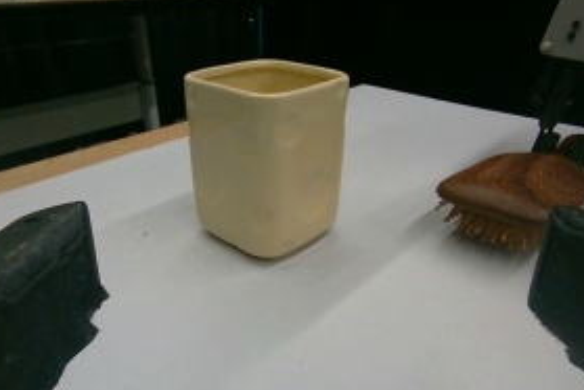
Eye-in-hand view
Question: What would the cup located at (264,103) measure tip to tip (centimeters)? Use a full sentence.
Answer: The maximum extent of the cup located at (264,103) is roughly 13.9 cm.

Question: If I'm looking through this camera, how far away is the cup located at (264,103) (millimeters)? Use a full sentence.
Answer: Measured from the camera, the cup located at (264,103) is 241 mm away.

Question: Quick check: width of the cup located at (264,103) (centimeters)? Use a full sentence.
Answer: The cup located at (264,103) has a width of 9.7 cm.

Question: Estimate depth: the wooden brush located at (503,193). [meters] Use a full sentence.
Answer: The camera sees the wooden brush located at (503,193) at a depth of 0.307 m.

